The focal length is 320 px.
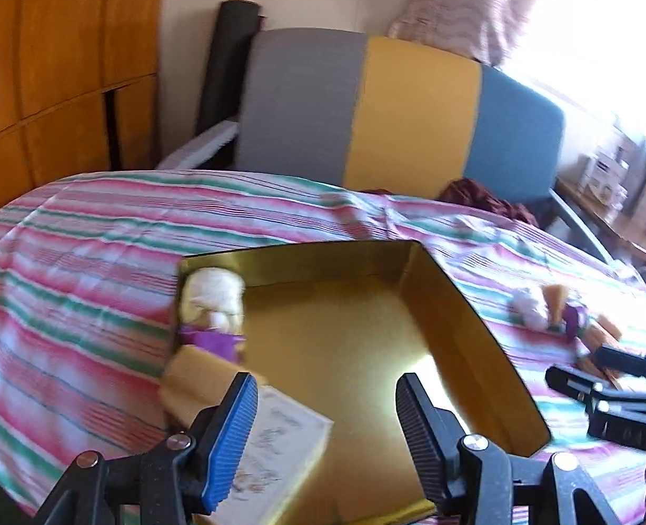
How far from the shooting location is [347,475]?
0.206 m

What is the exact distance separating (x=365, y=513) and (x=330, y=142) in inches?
38.61

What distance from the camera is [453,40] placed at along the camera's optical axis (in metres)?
0.872

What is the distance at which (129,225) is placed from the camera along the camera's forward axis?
435 millimetres

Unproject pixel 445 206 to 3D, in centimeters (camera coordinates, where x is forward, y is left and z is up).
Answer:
(61.8, -24.7, 11.8)

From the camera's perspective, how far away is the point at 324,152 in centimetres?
100.0

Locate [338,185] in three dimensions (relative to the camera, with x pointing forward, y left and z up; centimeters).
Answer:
(103.9, -5.1, 25.4)

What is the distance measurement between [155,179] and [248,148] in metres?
0.526

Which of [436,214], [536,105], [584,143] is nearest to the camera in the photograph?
[436,214]

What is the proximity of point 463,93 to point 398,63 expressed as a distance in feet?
0.746

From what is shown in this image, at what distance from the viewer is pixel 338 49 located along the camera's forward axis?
0.877 m

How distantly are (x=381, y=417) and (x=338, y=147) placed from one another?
2.921 feet

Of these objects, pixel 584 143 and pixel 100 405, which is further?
pixel 584 143

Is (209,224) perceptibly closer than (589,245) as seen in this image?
Yes

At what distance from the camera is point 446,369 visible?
29.7 centimetres

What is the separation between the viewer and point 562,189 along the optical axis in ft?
3.582

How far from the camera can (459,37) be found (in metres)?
0.856
